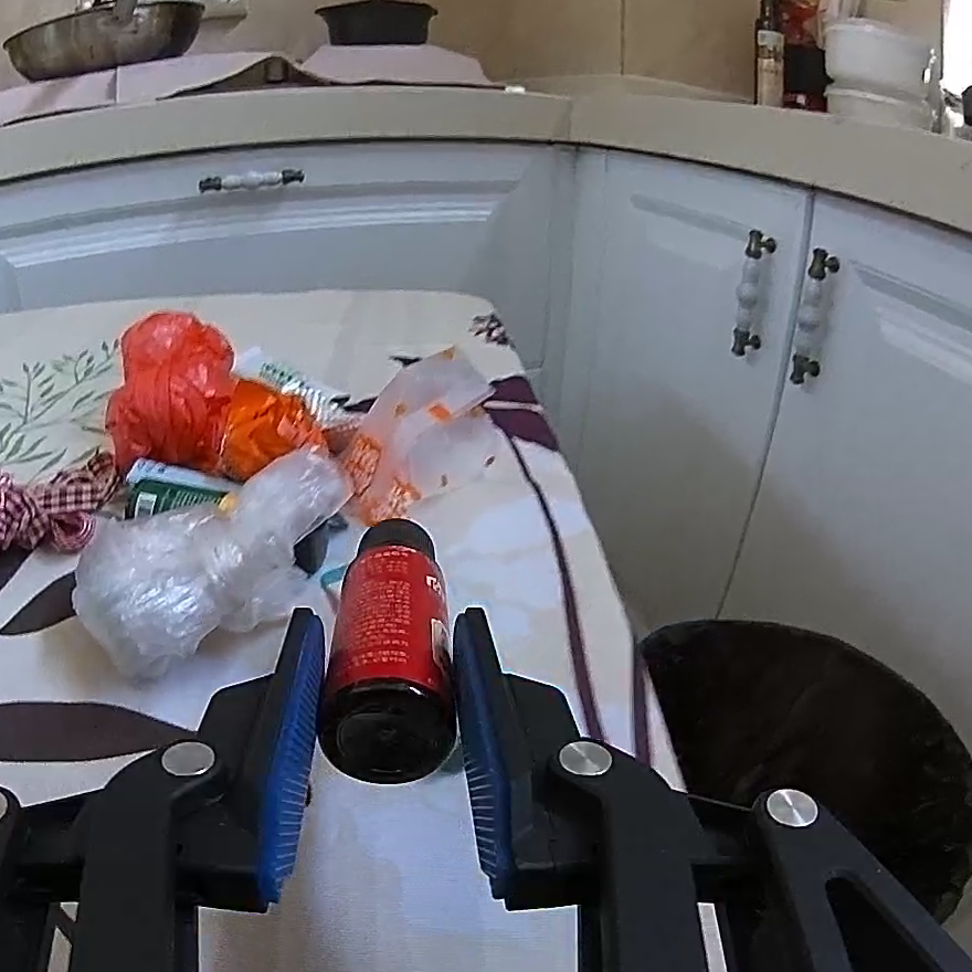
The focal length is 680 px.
Which thirds line could the bin near column 819, row 742 reach without crossing the centre of the frame: left or right?
Answer: right
Would shoving the bin near column 819, row 742 rightward bring it closer to the middle of the picture?
Answer: no
